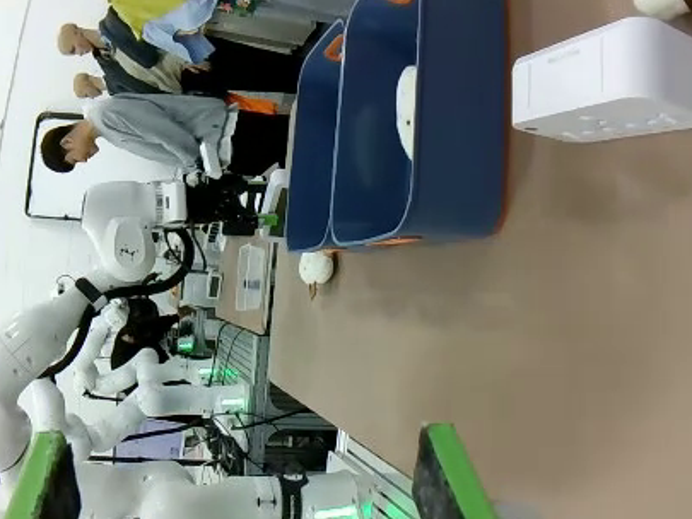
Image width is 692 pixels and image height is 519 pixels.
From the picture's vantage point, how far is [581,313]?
1.385 ft

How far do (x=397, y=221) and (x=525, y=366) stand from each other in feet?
0.866

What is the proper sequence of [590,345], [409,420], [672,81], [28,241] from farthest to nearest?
[28,241] → [409,420] → [590,345] → [672,81]

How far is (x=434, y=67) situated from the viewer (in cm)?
49.2

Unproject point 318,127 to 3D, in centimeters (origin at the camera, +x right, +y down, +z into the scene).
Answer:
(-3.7, -18.7, 86.2)

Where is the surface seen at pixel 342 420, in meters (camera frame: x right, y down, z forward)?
(-0.003, 0.223, 0.838)

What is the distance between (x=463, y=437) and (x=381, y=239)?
198 millimetres

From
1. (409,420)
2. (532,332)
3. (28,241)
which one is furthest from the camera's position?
(28,241)

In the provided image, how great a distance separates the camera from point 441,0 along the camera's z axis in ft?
1.641

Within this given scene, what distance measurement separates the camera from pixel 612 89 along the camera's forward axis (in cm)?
30.6

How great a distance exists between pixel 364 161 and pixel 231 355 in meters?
2.154

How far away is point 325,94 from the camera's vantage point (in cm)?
86.3

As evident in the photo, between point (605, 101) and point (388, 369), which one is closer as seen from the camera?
point (605, 101)

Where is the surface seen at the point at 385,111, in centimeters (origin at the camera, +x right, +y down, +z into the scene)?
(4.6, -16.9, 69.7)

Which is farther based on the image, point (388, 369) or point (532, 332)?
point (388, 369)

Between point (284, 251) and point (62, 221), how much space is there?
4.096 metres

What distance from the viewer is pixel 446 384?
1.938ft

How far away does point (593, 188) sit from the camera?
0.422 meters

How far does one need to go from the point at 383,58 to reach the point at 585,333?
422 mm

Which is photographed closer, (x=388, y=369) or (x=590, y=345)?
(x=590, y=345)

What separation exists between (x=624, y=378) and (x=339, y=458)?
0.916 meters

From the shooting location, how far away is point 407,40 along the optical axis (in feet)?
2.314

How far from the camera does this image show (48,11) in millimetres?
4620
